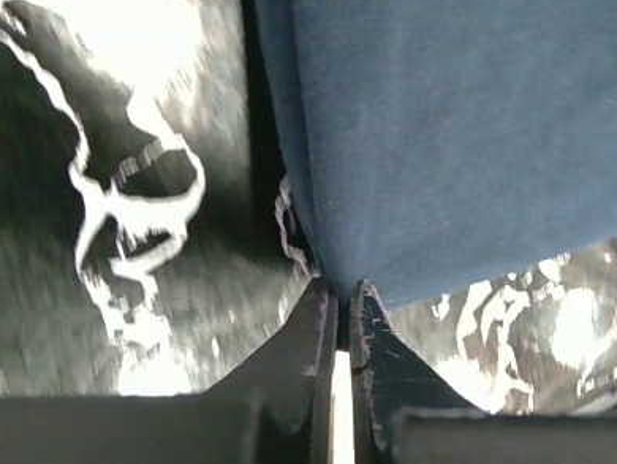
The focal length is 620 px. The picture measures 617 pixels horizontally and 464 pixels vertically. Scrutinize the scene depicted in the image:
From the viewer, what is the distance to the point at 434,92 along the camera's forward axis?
149 millimetres

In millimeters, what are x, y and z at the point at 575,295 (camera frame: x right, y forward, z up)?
(102, 230, -24)

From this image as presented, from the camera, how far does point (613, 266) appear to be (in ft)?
0.774

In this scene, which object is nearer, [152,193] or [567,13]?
[152,193]

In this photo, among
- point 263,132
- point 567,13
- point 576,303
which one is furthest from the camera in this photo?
point 576,303

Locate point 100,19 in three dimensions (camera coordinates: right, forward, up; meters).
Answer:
(-0.037, 0.111, 0.038)

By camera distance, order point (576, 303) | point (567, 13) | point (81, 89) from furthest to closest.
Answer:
point (576, 303) → point (567, 13) → point (81, 89)

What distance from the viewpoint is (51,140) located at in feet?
0.380

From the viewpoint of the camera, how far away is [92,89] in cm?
11.5

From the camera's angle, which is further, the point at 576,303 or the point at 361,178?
the point at 576,303

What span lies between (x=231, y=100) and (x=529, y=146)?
0.089 meters

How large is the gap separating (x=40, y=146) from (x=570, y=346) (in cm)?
21.2

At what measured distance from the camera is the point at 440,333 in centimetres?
19.8

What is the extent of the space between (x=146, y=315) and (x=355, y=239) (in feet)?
0.169

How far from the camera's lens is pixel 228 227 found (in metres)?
0.142

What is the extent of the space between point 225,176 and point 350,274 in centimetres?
4.0

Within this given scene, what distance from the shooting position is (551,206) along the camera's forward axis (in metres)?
0.186

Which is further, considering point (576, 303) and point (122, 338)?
point (576, 303)

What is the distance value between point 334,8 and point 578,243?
12.7 centimetres

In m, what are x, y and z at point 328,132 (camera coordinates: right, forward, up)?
(0.005, 0.139, 0.022)

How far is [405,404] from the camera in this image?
0.245 ft

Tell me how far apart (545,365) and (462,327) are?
61 millimetres

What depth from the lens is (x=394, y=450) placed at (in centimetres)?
3.5
